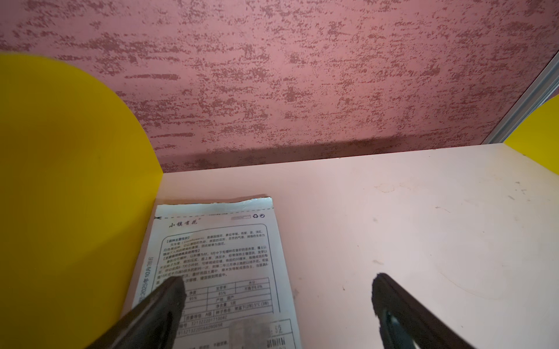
Relative to the gripper, the white seed bag at <217, 257> is on the left.
The approach depth from the fingertips to the white seed bag at <217, 257> is about 4.3 cm.
